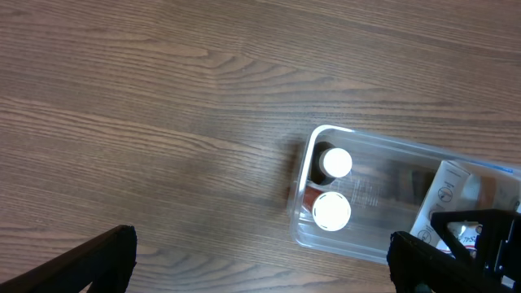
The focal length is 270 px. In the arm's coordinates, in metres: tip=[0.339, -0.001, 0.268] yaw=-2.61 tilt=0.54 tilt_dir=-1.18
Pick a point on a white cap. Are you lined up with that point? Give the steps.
White cap: at (331, 207)
Going straight down, the gripper lands at: (243, 187)
Error right in the picture ≈ 0.075 m
Error up in the picture ≈ -0.007 m
Picture right, in the arm's axes = (cos(yaw), sin(yaw)) = (cos(-2.61), sin(-2.61)) = (-0.862, -0.507)
Picture up, in the arm's axes = (-sin(yaw), cos(yaw)) = (0.507, -0.862)
Move = error right * picture right + error up * picture up = 0.075 * (-0.862, -0.507) + (-0.007) * (0.507, -0.862) = (-0.068, -0.032) m
Goal = tip + move = (0.339, -0.001) + (-0.068, -0.032) = (0.271, -0.033) m
Distance to move = sqrt((-0.068)^2 + (-0.032)^2) = 0.075 m
Lined up (within 0.02 m)? 0.075 >= 0.02, so no
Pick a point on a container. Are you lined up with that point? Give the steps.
Container: at (384, 185)
Going straight down, the gripper lands at: (243, 187)
Error right in the picture ≈ 0.205 m
Error up in the picture ≈ 0.003 m
Picture right, in the arm's axes = (cos(yaw), sin(yaw)) = (cos(-2.61), sin(-2.61)) = (-0.862, -0.507)
Picture up, in the arm's axes = (-sin(yaw), cos(yaw)) = (0.507, -0.862)
Move = error right * picture right + error up * picture up = 0.205 * (-0.862, -0.507) + 0.003 * (0.507, -0.862) = (-0.175, -0.107) m
Goal = tip + move = (0.339, -0.001) + (-0.175, -0.107) = (0.164, -0.108) m
Distance to move = sqrt((-0.175)^2 + (-0.107)^2) = 0.205 m
Lined up (within 0.02 m)? 0.205 >= 0.02, so no
